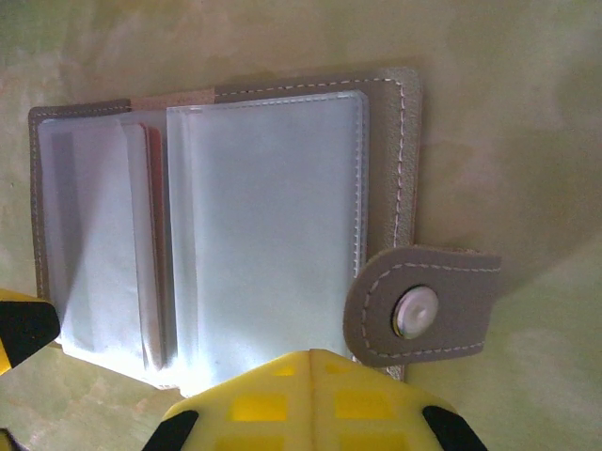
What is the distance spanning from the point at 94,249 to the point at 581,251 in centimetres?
14.7

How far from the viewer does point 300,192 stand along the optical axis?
0.312 feet

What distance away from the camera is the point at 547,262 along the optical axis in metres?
0.079

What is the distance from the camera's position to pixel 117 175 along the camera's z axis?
4.85 inches

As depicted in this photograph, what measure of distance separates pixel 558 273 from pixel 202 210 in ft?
0.301

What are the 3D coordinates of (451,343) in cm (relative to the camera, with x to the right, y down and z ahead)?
(3.0, 2.4, 7.4)

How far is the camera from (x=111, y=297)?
13.2cm

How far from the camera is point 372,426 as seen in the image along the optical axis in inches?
2.31

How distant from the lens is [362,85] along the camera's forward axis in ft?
0.303

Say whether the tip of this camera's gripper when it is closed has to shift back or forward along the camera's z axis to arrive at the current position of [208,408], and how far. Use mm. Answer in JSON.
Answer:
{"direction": "back", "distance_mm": 28}

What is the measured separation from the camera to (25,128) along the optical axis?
167mm

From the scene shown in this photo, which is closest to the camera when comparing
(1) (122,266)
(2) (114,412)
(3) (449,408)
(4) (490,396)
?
(3) (449,408)

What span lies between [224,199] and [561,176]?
0.270ft

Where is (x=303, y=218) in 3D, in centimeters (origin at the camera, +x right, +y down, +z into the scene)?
(0.0, -0.2, 9.5)

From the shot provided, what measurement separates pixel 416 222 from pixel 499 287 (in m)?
0.024

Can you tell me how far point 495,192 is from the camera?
0.082 metres

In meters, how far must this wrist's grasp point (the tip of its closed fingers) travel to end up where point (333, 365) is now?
0.014

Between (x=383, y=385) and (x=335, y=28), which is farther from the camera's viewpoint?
(x=335, y=28)

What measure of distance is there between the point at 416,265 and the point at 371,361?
0.067 ft

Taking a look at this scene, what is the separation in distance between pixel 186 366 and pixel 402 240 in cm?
8.3

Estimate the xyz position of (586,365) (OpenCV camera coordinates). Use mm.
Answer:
(60, 30, 77)

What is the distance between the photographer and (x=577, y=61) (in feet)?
0.238

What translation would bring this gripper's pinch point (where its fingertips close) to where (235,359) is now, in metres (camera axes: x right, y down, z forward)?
(-0.022, 0.004, 0.018)

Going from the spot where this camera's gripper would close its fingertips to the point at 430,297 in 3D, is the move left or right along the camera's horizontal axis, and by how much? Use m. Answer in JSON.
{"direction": "right", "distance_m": 0.021}

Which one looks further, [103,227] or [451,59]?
[103,227]

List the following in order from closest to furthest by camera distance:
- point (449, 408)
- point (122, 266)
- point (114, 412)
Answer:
1. point (449, 408)
2. point (122, 266)
3. point (114, 412)

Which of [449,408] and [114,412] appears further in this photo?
[114,412]
